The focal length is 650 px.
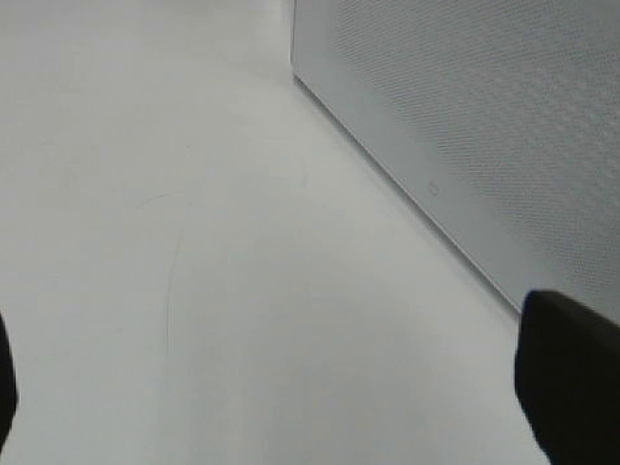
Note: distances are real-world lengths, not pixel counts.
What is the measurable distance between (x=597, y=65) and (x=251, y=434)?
0.252 meters

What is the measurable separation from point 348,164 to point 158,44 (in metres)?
0.218

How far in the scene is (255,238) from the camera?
44.3 cm

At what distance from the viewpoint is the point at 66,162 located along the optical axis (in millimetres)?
478

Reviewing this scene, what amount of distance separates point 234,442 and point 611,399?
289 millimetres

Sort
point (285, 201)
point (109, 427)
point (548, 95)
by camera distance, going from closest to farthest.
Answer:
point (548, 95), point (109, 427), point (285, 201)

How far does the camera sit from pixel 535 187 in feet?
1.156

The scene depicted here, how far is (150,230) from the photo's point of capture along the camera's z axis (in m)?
0.443

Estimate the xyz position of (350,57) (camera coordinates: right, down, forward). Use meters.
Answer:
(0.028, -0.124, 0.457)

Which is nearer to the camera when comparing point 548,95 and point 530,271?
point 548,95

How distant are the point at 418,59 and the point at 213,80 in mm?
210

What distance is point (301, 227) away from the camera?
0.451 meters

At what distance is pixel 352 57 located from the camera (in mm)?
454

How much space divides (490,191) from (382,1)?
5.28 inches

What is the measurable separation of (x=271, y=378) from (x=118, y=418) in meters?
0.088

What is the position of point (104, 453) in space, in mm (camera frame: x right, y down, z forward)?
(-111, 119, 350)

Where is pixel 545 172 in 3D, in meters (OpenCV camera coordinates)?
(0.120, -0.031, 0.342)

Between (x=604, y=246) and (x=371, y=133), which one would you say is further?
(x=371, y=133)

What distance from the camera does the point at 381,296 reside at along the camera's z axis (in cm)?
42.2

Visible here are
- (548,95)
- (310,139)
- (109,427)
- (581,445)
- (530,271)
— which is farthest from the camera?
(310,139)

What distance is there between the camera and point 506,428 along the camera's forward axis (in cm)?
37.5

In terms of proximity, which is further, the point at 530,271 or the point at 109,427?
the point at 530,271

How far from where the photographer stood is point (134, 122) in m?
0.506
